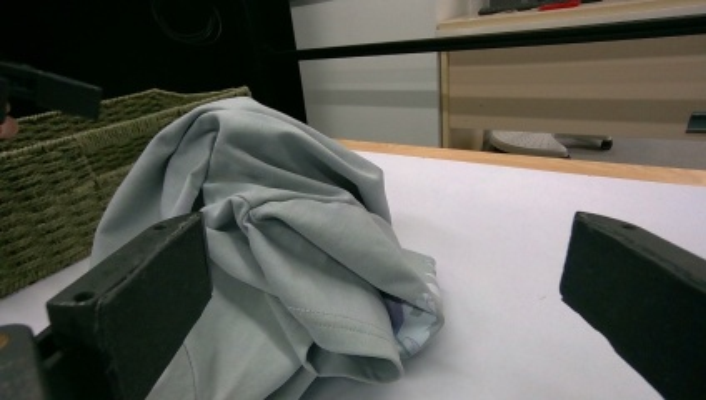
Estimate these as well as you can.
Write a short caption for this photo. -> Robot gripper near a crumpled grey garment
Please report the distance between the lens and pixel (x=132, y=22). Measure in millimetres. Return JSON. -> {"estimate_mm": 1327}
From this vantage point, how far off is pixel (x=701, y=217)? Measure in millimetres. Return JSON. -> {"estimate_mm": 305}
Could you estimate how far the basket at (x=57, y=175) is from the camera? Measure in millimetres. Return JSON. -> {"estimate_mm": 350}
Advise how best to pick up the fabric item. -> Pinch a raised fold and lift gently
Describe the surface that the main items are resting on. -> A white tabletop with a wood-coloured edge
